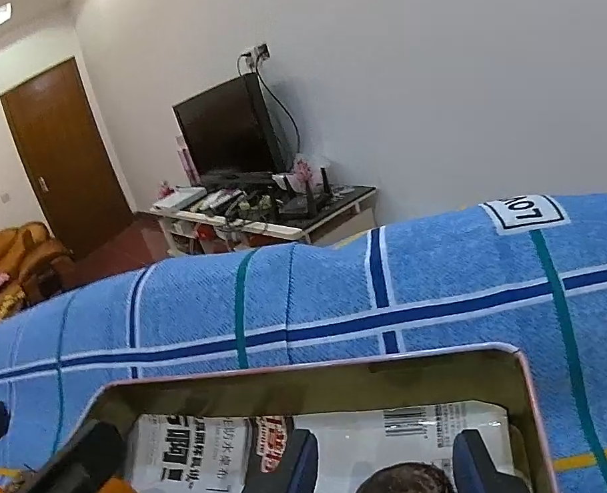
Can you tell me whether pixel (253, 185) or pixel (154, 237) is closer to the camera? pixel (253, 185)
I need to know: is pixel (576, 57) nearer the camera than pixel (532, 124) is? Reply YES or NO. YES
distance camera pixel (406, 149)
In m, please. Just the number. 1.32
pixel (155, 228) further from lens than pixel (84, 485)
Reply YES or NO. YES
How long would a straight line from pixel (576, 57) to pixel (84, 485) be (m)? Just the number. 1.11
